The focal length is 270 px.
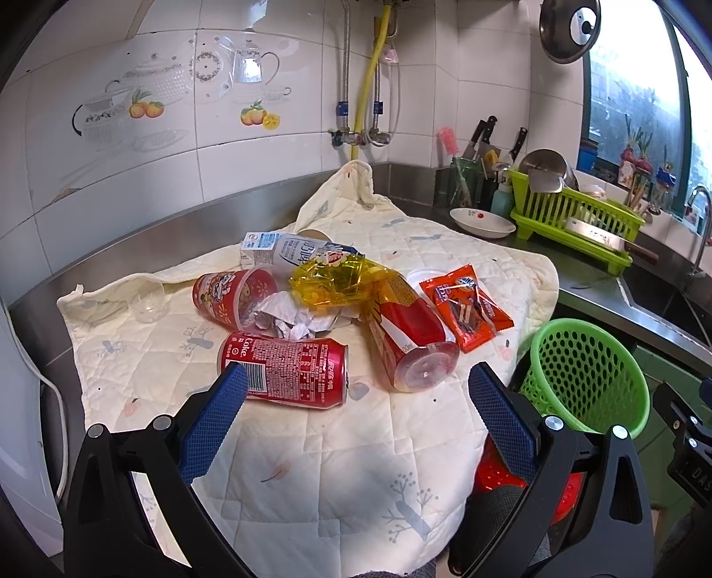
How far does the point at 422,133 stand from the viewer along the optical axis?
75.9 cm

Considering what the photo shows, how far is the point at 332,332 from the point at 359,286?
6.9cm

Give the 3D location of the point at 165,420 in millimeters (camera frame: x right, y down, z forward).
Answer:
(-61, 42, 63)

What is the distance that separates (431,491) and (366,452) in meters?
0.07

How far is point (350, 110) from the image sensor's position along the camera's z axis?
63.5 centimetres

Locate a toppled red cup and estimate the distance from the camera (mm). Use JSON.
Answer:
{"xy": [222, 298], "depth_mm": 280}

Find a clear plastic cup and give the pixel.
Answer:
(149, 303)

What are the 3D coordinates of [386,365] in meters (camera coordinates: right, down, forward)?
(0.027, 0.073, 0.251)

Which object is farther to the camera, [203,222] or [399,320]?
[203,222]

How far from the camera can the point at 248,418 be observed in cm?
22.1

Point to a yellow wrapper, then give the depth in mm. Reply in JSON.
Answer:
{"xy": [338, 278], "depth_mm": 294}

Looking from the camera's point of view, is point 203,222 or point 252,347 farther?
point 203,222

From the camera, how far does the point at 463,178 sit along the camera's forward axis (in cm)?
80.2

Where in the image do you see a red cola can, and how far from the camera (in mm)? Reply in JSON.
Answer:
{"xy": [285, 367], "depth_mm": 204}

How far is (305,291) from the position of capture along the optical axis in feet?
0.90

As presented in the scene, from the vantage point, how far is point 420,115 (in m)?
0.73

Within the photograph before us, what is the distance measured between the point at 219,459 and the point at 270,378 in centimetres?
9.3

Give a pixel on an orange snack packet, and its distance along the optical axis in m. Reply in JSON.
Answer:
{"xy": [465, 309], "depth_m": 0.331}

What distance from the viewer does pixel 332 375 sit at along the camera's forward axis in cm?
20.6

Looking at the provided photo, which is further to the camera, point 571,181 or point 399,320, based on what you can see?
point 571,181

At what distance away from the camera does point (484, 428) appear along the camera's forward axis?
0.22m

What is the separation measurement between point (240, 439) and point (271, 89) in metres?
0.60

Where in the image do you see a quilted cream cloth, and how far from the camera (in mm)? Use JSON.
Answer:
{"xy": [338, 449], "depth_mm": 204}
